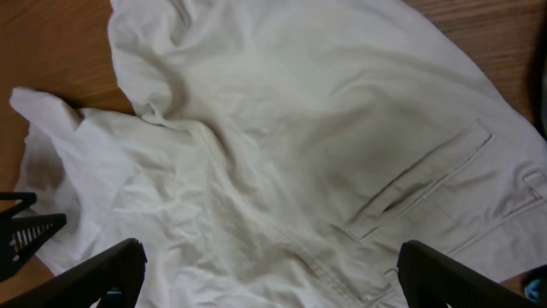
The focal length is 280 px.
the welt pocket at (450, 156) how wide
Approx. 1.2 inches
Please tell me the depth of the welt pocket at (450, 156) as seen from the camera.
Approx. 9.4 inches
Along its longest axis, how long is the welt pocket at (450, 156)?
Approx. 5.9 inches
